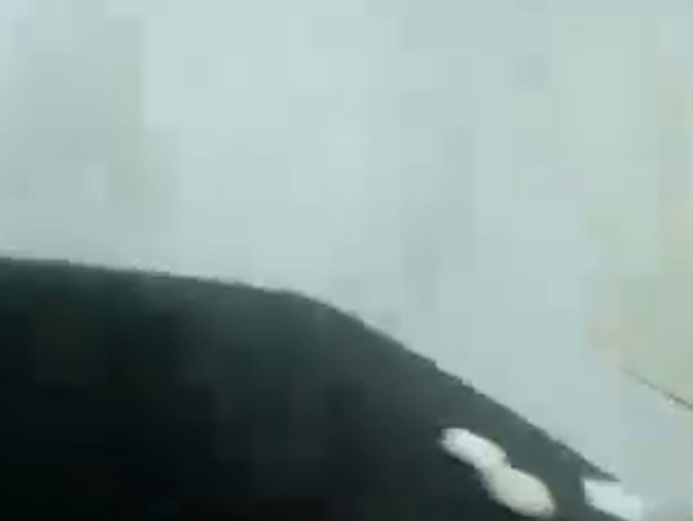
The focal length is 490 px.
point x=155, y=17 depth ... 44.1 cm
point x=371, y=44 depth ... 67.8 cm
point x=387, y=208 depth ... 85.6 cm
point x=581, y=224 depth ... 68.6 cm
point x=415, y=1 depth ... 70.6 cm
